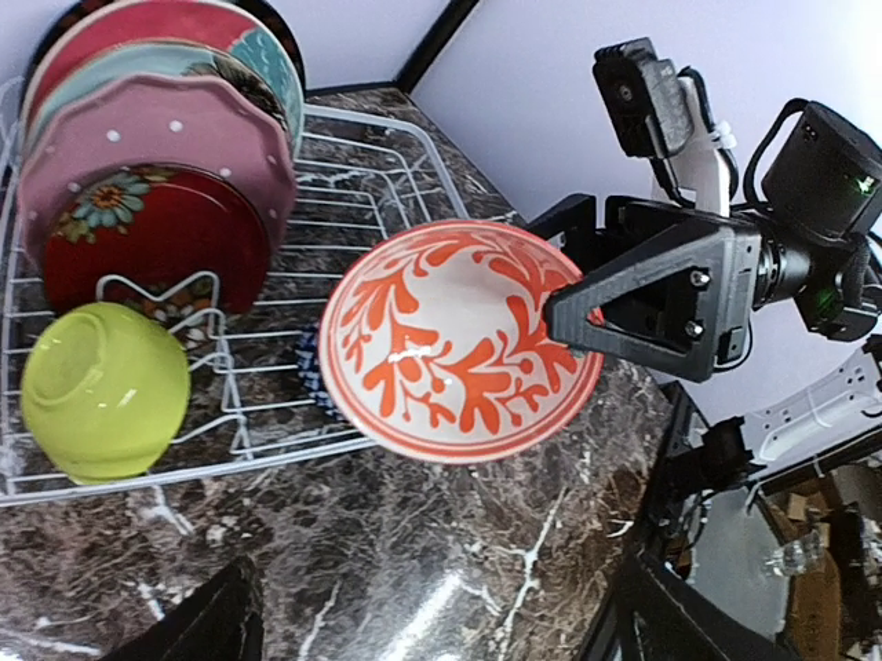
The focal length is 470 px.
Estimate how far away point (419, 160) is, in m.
0.65
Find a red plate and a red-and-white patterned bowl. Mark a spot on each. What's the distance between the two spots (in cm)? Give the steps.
Red plate: at (152, 226), depth ~ 25.5 cm
Red-and-white patterned bowl: at (443, 364), depth ~ 21.3 cm
Gap in the image plane ~ 19.5 cm
Depth gap = 25.5 - 21.3 = 4.2 cm
Straight-line distance = sqrt(gap in the image plane**2 + depth gap**2) = sqrt(19.5**2 + 4.2**2) = 19.9 cm
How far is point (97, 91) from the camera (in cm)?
19.8
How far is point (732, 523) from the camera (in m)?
0.66
